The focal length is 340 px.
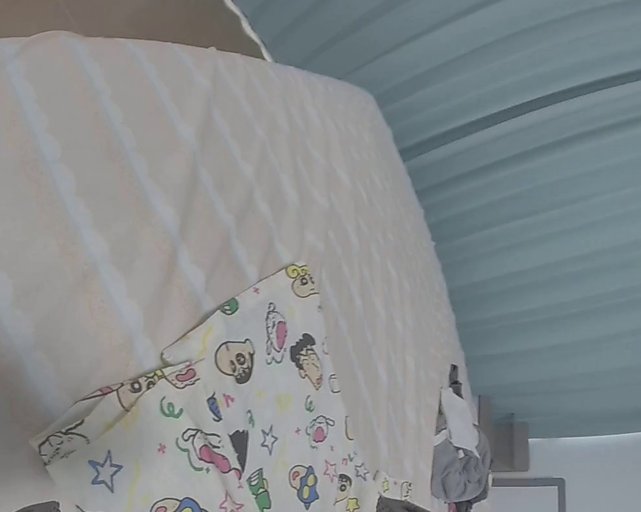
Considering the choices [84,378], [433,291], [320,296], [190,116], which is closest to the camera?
[84,378]

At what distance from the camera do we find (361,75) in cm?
152.6

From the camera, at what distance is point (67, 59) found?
237mm

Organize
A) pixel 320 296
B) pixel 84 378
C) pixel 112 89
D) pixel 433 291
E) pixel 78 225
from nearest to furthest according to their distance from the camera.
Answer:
pixel 84 378, pixel 78 225, pixel 112 89, pixel 320 296, pixel 433 291

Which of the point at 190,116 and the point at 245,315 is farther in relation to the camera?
the point at 190,116

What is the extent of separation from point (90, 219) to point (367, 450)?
48.2cm

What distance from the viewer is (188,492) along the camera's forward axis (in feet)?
0.612

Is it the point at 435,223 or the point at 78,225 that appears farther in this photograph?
the point at 435,223

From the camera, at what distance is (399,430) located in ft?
1.932

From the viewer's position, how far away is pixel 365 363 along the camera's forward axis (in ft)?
1.721

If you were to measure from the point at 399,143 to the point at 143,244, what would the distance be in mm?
1485

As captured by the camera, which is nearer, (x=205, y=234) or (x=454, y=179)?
(x=205, y=234)

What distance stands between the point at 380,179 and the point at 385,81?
2.720 feet

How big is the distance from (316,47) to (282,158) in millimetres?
1357

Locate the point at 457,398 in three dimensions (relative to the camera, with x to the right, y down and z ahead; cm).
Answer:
(43.3, 39.9, 96.1)

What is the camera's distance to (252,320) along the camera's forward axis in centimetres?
30.5

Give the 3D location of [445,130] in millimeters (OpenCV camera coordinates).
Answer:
(545, -545, 1472)

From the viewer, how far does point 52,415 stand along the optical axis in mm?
135

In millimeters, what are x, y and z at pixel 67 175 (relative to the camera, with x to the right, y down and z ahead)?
(-176, -70, 202)

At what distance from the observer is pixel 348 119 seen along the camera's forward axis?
87.1 cm

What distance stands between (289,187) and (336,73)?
4.339 ft

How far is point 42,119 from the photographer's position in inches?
7.79

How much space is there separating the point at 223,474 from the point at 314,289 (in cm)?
23.0
